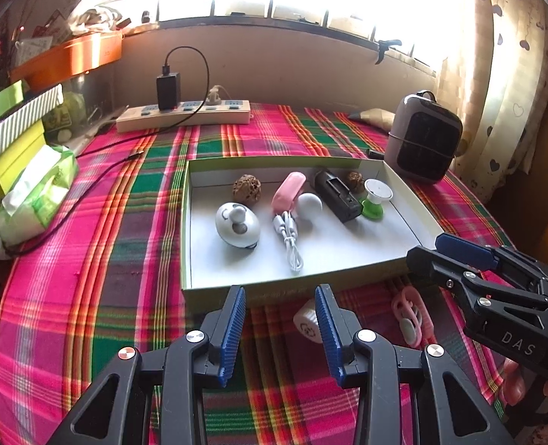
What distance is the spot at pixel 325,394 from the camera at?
11.9 centimetres.
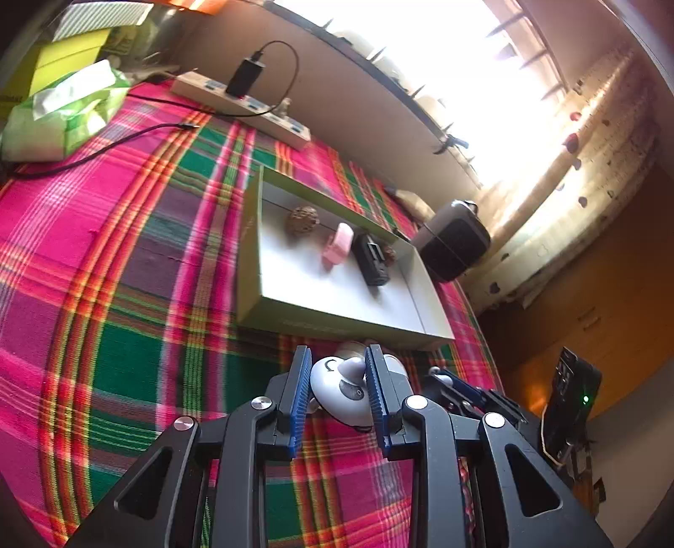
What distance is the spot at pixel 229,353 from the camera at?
14.2 centimetres.
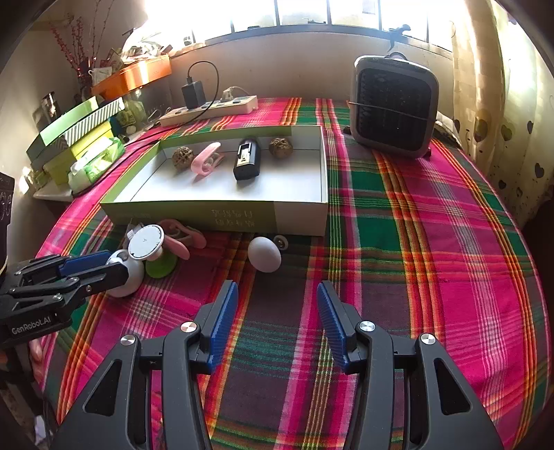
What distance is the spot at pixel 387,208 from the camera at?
18.2 centimetres.
